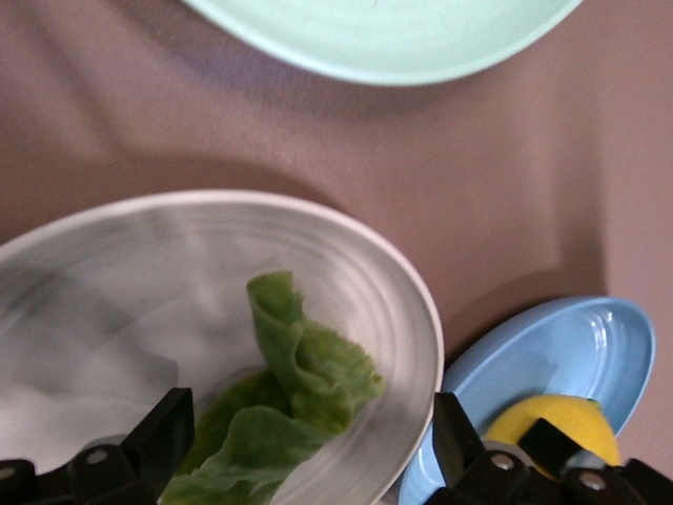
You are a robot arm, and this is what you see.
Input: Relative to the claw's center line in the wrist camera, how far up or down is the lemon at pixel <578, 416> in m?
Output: down: 0.033 m
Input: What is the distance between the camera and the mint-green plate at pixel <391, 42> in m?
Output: 0.127 m
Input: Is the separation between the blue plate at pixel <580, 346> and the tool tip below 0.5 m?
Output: yes
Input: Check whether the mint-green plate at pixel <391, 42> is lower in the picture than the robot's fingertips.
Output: no
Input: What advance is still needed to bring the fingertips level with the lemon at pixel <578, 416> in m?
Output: 0.061 m
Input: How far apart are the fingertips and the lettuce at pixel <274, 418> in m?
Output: 0.018 m
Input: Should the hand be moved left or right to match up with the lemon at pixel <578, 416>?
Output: right
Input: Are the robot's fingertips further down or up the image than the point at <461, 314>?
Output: down
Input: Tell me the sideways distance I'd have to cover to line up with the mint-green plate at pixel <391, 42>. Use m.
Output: right: 0.027 m
